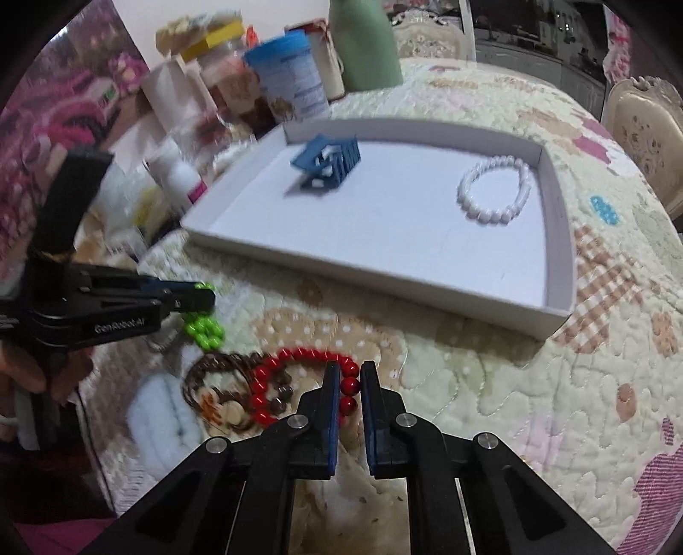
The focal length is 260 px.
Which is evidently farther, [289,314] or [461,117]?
[461,117]

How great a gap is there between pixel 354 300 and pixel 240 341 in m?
0.089

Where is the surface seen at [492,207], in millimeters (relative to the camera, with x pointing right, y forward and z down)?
(125, 185, -80)

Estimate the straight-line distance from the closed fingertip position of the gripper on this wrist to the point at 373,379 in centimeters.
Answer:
2.8

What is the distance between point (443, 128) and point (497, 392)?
0.264 metres

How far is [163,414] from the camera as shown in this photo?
131mm

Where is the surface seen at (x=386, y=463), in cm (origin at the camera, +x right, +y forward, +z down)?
(1.2, 6.4, 4.6)

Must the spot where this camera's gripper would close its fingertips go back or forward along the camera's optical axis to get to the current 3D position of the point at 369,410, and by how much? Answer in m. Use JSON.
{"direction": "back", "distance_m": 0.043}

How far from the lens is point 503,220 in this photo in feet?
0.575

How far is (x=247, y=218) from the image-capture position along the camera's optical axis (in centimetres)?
25.4

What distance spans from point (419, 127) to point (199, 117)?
0.357 metres

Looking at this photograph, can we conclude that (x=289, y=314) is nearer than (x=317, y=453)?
No

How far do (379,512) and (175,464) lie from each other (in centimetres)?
11.8

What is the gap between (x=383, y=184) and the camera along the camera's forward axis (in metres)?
0.226

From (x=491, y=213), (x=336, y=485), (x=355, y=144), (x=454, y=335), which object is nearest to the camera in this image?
(x=336, y=485)

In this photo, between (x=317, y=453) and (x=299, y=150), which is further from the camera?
(x=299, y=150)

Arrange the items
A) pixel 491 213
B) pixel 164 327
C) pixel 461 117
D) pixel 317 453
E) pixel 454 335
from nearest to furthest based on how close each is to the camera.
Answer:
pixel 317 453
pixel 454 335
pixel 491 213
pixel 164 327
pixel 461 117

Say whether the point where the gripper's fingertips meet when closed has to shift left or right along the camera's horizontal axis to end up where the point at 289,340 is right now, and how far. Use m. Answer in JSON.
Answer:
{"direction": "left", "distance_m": 0.038}

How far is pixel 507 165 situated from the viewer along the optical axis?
206 millimetres

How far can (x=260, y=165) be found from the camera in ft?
0.988

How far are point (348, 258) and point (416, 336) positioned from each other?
0.250 ft

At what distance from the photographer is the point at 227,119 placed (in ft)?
1.077

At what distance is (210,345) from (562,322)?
0.764 ft

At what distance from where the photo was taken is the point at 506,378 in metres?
0.126

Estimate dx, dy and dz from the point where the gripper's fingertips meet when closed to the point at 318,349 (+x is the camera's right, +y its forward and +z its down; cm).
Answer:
(-1.7, 3.4, -0.7)

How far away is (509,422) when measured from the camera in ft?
0.374

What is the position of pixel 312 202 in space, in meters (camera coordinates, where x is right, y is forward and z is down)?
(-0.030, 0.238, -0.096)
